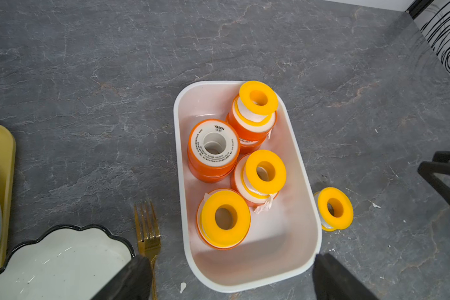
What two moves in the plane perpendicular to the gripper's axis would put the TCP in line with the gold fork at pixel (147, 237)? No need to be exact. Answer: 10 cm to the left, 13 cm down
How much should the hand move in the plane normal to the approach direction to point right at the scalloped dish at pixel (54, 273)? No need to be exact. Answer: 19 cm to the left, 13 cm down
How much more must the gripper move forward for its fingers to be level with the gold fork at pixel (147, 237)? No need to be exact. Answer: around 13 cm
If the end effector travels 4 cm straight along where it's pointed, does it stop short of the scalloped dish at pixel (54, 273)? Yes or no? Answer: yes
